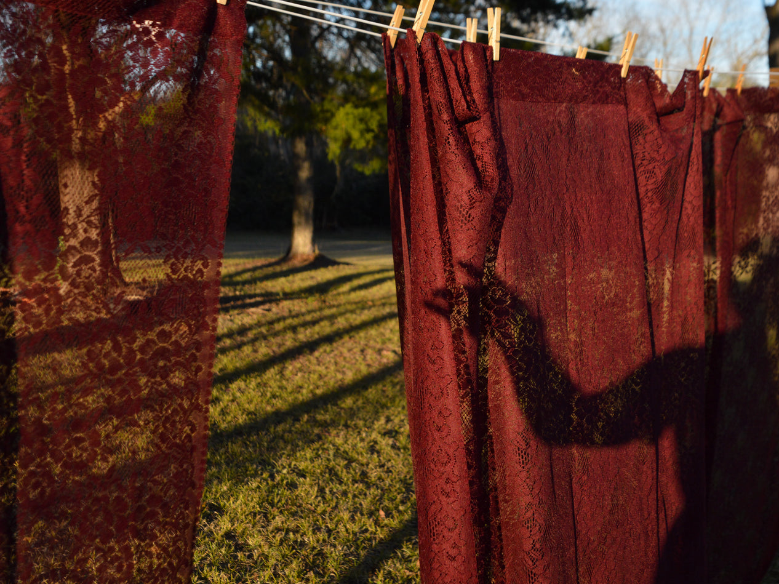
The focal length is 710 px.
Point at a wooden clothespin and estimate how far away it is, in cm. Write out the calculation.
Location: (495, 30)
Edges: (493, 8), (495, 60)
Size in pixels = sqrt((495 - 493)^2 + (60 - 8)^2) = 52 px
Real size: about 8.0 cm
Depth = focal length * real size / size in pixels = 710 * 8.0 / 52 = 109.2 cm
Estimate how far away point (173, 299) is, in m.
1.00
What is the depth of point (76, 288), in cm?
96.5
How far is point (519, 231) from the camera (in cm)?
110.9
